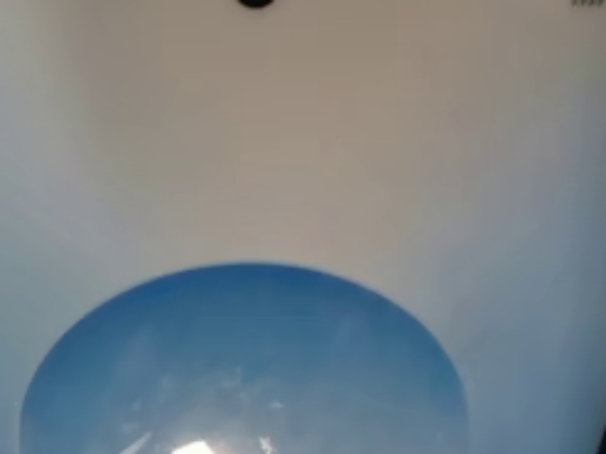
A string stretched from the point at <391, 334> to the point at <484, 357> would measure 9mm.
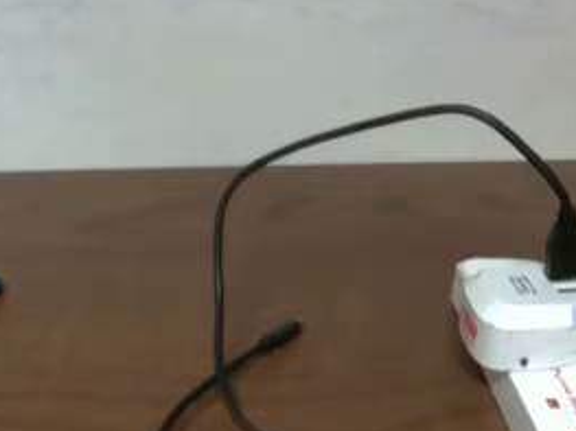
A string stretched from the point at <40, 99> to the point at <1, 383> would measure 292mm.
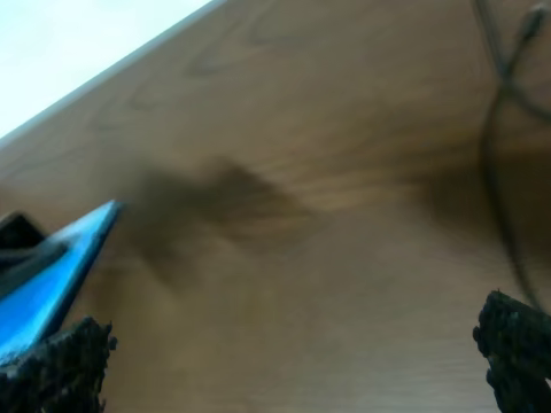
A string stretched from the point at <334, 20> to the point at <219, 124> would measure 165mm.
